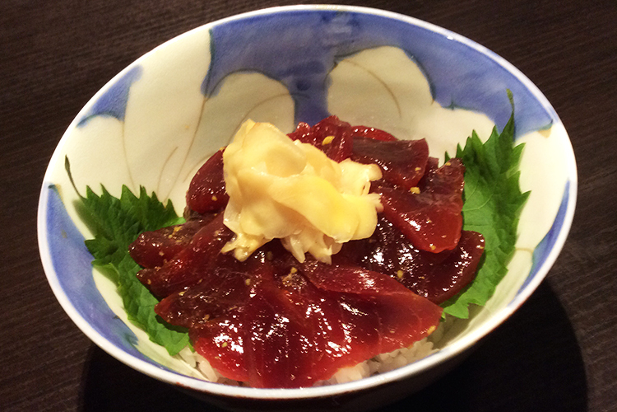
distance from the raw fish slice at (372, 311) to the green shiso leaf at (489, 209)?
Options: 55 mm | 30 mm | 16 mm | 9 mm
55 mm
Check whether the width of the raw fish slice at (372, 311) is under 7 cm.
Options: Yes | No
Yes
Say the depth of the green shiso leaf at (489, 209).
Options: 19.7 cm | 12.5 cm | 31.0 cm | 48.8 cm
19.7 cm
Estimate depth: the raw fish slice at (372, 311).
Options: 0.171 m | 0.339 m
0.171 m
